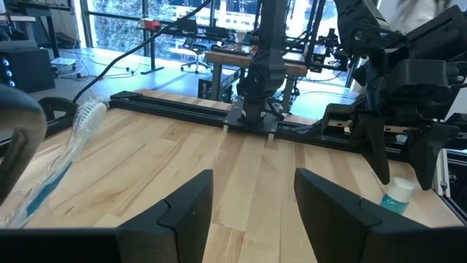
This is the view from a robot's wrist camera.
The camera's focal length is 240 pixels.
Operator: Which direction of camera yaw, left or right, would take the cap at (401, 186) farther from the middle of the image?
(a) right (b) left
Robot: b
Operator: Pushing it toward the image centre, which direction does the cap at (401, 186) go: right or left?
(a) left (b) right
Robot: a
